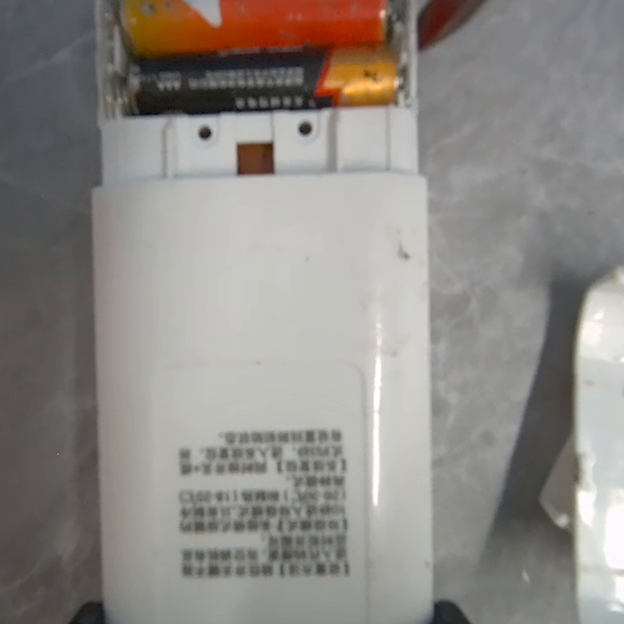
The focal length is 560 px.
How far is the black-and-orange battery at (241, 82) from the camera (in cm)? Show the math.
Real span ≈ 4.3 cm
Edge pixels: (130, 88), (399, 74)
Span in pixels = √((399 - 130)² + (88 - 74)²) = 269 px
Depth = focal length × real span / span in pixels = 560 × 4.3 / 269 = 9.0 cm
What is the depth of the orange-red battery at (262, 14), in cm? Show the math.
Real span ≈ 4.2 cm
Edge pixels: (122, 20), (388, 9)
Span in pixels = √((388 - 122)² + (20 - 9)²) = 266 px
Depth = focal length × real span / span in pixels = 560 × 4.2 / 266 = 8.8 cm
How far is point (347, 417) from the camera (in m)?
0.084
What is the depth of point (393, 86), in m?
0.088
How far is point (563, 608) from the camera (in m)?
0.097
